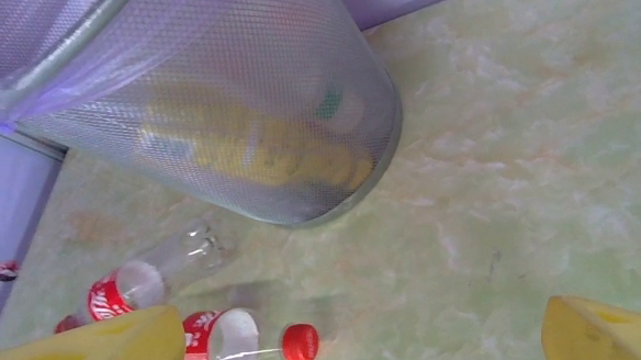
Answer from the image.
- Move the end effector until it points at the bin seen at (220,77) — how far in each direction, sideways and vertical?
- Left 80 mm, up 9 mm.
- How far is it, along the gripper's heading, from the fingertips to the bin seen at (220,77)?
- 174 mm.
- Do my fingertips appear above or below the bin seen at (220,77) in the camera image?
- Below.
